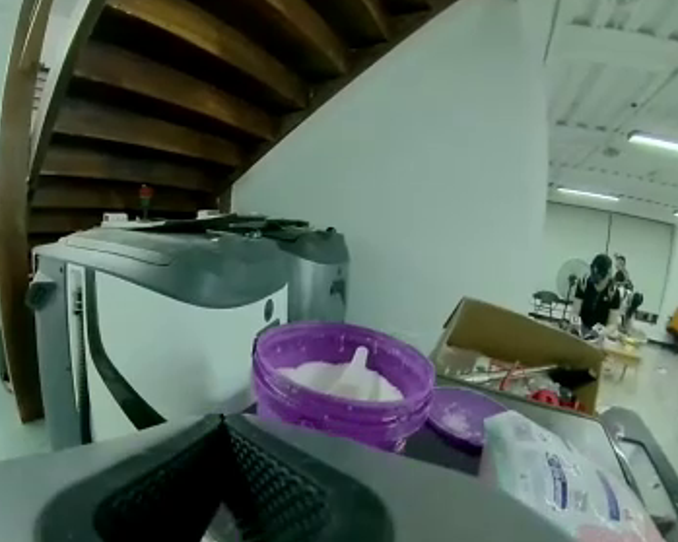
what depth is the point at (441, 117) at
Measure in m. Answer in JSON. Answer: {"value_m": 1.38}
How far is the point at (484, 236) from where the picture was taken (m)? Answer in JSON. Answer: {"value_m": 1.42}
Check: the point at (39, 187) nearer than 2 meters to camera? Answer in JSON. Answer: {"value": true}
